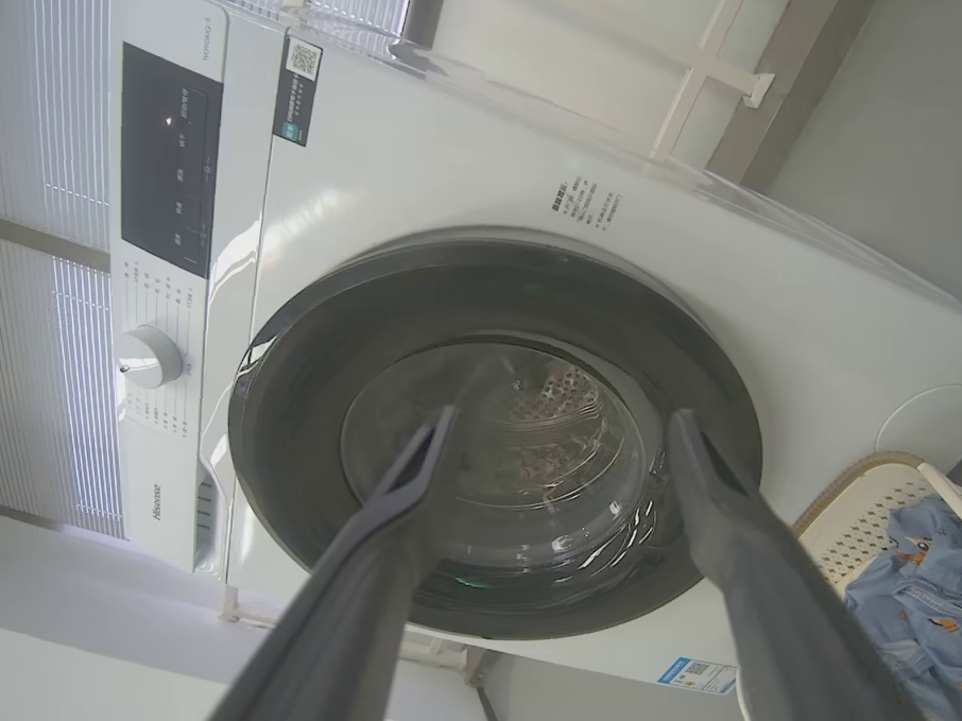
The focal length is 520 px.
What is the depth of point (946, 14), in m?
0.77
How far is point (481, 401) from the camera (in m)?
0.52
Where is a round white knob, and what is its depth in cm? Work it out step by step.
Position in the image: (148, 358)
Endpoints: (137, 327), (159, 386)
Span in the image = √((159 − 137)² + (386 − 327)²) = 63 px
Actual span ≈ 5.6 cm
Distance from the camera = focal length × actual span ÷ span in the image = 520 × 5.6 ÷ 63 = 46.2 cm
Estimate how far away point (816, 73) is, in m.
1.02
